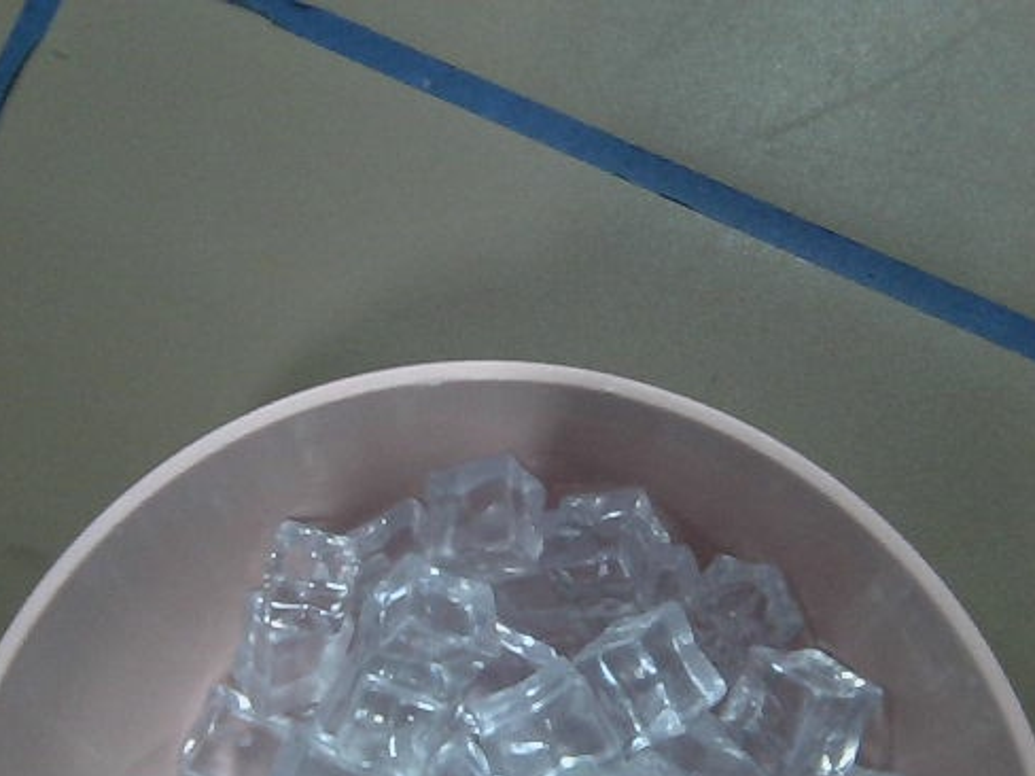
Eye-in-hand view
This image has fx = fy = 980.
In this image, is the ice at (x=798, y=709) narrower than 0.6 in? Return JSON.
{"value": false}
